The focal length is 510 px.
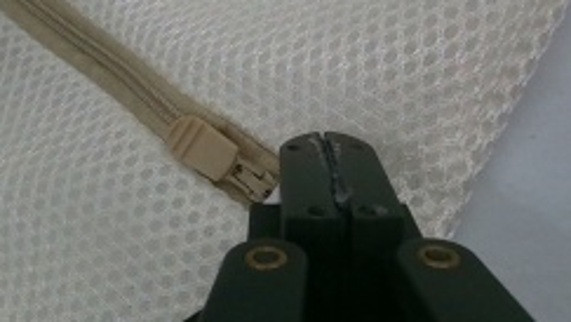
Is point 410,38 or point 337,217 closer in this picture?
point 337,217

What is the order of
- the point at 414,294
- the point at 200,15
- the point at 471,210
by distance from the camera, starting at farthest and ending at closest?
the point at 200,15
the point at 471,210
the point at 414,294

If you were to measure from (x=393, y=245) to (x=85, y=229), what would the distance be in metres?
0.065

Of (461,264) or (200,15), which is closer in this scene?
(461,264)

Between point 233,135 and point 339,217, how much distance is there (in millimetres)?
36

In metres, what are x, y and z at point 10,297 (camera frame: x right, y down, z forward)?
(-0.056, 0.028, 0.104)

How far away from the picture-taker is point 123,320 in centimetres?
9.9

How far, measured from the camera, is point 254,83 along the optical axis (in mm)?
107

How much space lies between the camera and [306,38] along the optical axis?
0.108 m

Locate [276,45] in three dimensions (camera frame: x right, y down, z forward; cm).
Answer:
(-0.2, -2.5, 11.0)

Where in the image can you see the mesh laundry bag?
(360,10)

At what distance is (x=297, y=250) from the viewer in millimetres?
71

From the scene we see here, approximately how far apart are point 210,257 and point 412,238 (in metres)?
0.042

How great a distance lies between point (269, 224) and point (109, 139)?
51mm

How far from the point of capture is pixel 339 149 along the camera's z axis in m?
0.092

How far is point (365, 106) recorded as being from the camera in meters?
0.098

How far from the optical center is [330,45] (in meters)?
0.104

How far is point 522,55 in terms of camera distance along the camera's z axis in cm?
10.1
